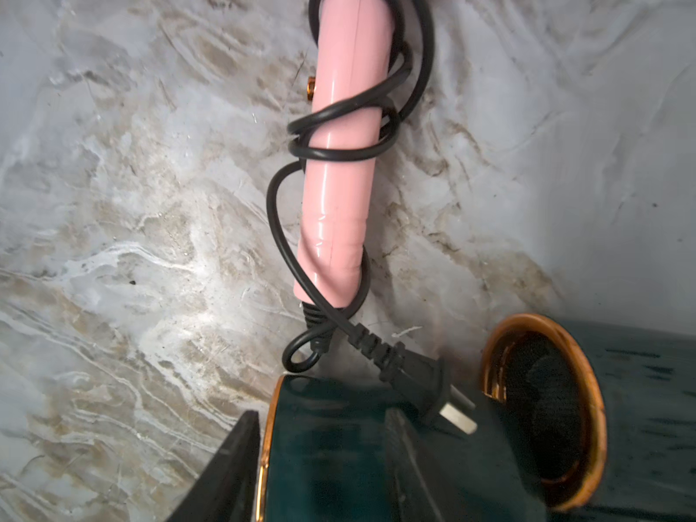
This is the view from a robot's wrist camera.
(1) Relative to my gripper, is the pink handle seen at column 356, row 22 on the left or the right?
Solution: Right.
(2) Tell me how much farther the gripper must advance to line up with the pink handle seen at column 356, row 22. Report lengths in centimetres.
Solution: Approximately 9.9 cm.
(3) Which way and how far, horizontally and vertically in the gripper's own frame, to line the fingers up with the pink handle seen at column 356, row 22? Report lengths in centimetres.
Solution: Right 1.4 cm; up 11.8 cm.
